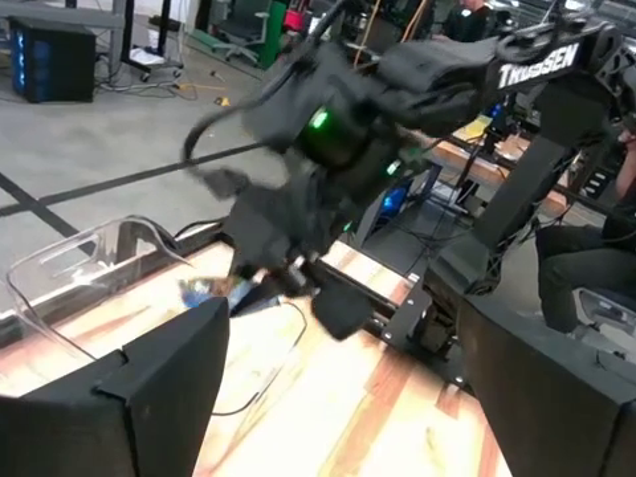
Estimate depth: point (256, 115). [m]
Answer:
0.290 m
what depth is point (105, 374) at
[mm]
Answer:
65 mm
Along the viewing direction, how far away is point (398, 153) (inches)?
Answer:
12.6 in
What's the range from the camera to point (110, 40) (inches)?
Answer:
140.8 in
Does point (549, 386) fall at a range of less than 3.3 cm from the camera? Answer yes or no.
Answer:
no
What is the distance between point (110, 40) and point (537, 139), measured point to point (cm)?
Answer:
400.3 cm
